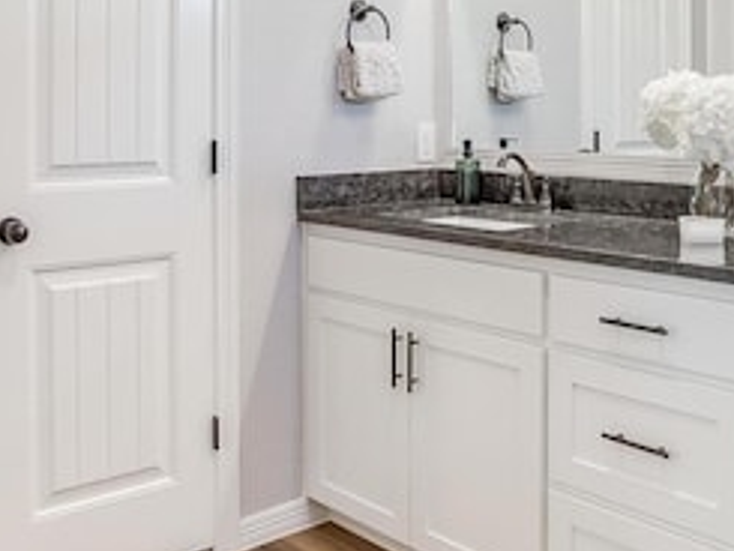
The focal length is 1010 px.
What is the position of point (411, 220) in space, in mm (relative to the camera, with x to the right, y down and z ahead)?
(114, -146, 2577)

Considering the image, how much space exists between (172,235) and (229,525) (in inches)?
31.2

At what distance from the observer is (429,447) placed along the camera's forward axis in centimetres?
250

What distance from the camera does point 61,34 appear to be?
7.62ft

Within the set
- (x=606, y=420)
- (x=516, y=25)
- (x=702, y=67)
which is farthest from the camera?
(x=516, y=25)

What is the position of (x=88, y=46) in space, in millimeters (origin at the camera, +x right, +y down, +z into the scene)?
(-662, -547, 2367)

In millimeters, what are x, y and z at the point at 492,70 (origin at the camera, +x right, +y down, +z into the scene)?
(376, -616, 2972)

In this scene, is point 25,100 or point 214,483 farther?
point 214,483

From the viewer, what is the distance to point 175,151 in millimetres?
2559

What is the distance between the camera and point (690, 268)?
1.86m

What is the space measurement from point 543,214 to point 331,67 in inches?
28.6

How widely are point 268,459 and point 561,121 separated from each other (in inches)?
49.1

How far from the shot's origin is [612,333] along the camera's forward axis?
2.04 metres

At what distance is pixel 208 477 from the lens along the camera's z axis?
2.74 metres

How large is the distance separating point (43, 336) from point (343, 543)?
102 centimetres

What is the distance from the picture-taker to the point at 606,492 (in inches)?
82.4

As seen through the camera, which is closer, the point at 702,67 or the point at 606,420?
the point at 606,420

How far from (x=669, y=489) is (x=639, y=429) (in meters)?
0.12

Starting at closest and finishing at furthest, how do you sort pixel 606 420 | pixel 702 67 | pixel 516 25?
1. pixel 606 420
2. pixel 702 67
3. pixel 516 25

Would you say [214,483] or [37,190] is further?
[214,483]

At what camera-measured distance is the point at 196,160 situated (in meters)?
2.60

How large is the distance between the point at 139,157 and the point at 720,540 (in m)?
1.55

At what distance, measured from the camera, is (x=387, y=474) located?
8.68 feet
